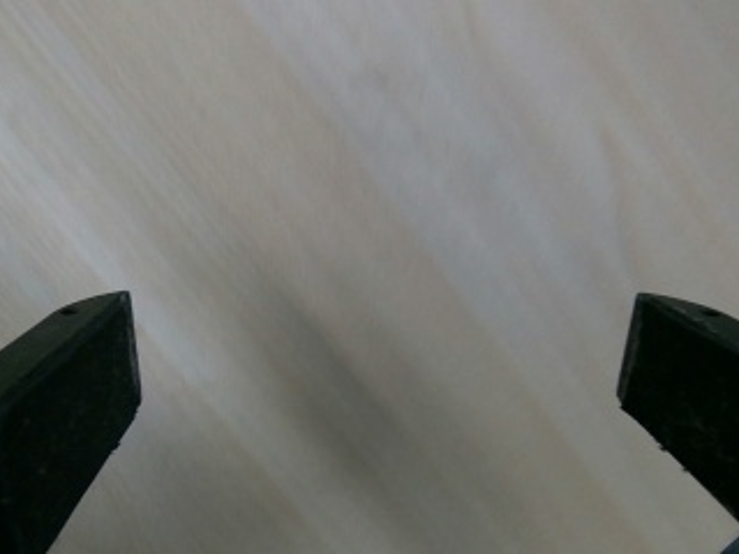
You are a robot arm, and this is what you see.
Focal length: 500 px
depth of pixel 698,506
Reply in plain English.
Roughly 19 cm from the viewpoint.

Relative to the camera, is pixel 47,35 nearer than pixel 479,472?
yes

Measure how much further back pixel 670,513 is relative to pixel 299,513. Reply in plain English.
It's 3 cm farther away.

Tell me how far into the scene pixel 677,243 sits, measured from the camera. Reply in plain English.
Maybe 18 cm.

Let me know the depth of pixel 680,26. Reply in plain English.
17 cm, roughly.

